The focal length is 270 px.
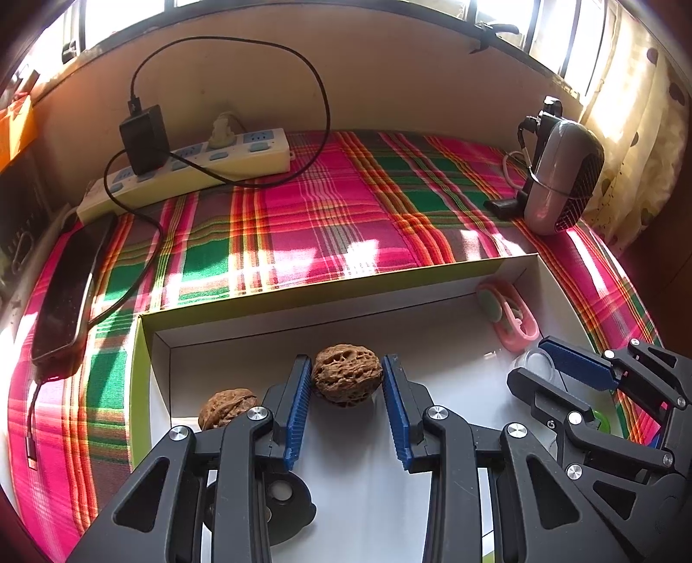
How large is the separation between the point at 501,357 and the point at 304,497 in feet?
0.433

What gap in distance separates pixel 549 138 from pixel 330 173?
0.728 ft

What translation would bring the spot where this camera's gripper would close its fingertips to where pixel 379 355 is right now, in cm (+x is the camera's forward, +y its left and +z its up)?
(0.5, -1.8, 0.3)

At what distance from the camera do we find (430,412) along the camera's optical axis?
0.077 m

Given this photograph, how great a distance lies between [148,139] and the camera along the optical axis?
175 millimetres

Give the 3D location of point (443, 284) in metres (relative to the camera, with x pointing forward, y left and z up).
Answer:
(0.143, -0.055, 0.006)

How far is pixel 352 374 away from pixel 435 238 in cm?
13.8

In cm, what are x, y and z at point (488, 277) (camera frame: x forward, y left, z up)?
(15.2, -9.0, 1.1)

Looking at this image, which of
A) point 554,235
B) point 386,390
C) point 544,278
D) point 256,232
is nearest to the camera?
point 386,390

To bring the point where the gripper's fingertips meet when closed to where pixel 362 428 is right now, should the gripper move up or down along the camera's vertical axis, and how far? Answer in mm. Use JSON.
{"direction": "down", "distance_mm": 28}

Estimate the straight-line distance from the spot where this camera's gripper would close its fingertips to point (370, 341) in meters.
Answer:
0.019

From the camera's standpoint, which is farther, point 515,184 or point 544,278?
point 515,184

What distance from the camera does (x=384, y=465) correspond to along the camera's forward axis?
0.104 metres

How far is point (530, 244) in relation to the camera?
8.51 inches

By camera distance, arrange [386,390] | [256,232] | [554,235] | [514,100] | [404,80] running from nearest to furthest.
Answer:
[386,390] → [256,232] → [554,235] → [404,80] → [514,100]

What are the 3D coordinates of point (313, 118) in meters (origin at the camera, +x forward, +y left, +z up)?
(0.307, 0.044, 0.241)

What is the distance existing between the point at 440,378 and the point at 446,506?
0.306 ft

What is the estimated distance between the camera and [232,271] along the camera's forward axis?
160 millimetres

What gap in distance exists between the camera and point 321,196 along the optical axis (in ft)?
0.726

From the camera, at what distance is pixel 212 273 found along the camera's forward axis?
0.159 meters

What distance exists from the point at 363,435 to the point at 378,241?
0.431 ft

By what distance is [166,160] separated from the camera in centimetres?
21.0

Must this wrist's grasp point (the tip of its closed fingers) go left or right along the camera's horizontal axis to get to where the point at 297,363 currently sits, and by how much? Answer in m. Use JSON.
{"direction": "left", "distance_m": 0.020}

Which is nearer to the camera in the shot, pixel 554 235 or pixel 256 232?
pixel 256 232

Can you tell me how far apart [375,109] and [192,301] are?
0.347m

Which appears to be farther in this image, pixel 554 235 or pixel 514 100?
pixel 514 100

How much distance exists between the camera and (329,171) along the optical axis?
250mm
